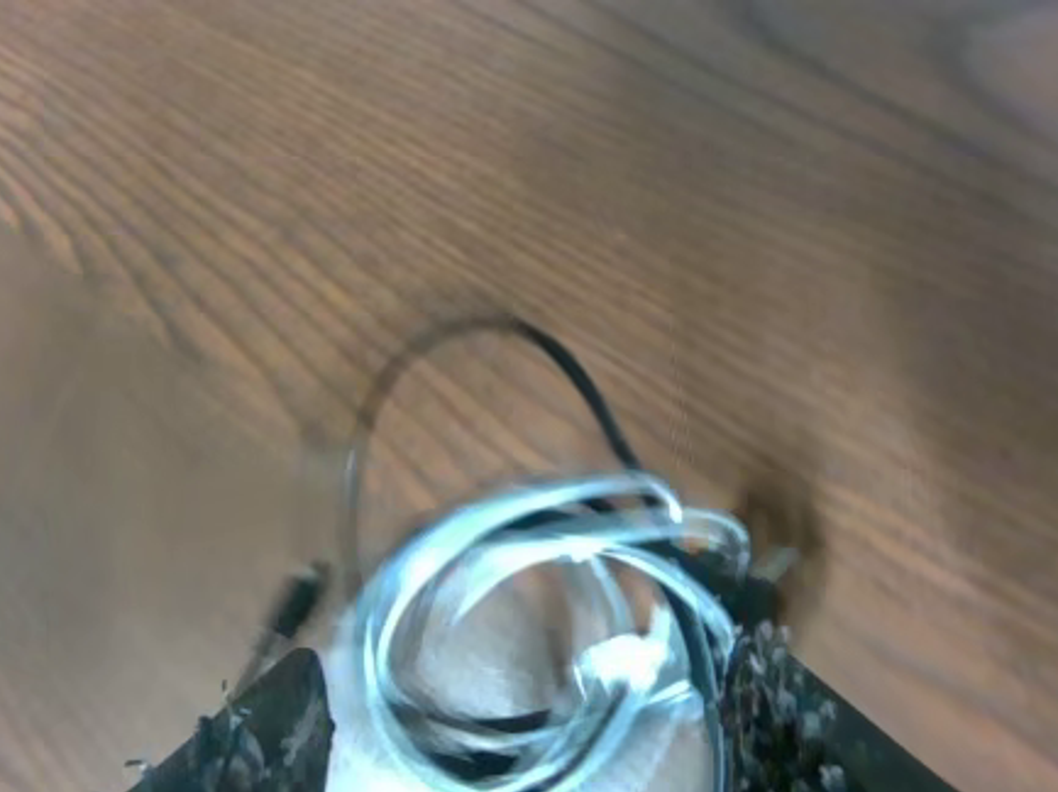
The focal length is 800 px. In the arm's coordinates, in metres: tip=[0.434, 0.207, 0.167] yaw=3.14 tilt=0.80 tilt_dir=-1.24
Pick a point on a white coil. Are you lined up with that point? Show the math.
White coil: at (538, 622)
Spot straight below the gripper: (680, 712)
Offset right in the picture ≈ -0.046 m
Offset up in the picture ≈ 0.029 m
Picture right, in the arm's axes = (cos(yaw), sin(yaw)) = (cos(3.14), sin(3.14)) = (-1.000, 0.002)
Picture up, in the arm's axes = (-sin(yaw), cos(yaw)) = (-0.002, -1.000)
Move = offset right × picture right + offset up × picture up = -0.046 × (-1.000, 0.002) + 0.029 × (-0.002, -1.000) = (0.046, -0.029) m
Target = tip + move = (0.434, 0.207) + (0.046, -0.029) = (0.480, 0.178) m
Length of the move = √(0.046² + (-0.029)²) = 0.054 m
Lined up (within 0.02 m)? 0.054 ≥ 0.02, so no
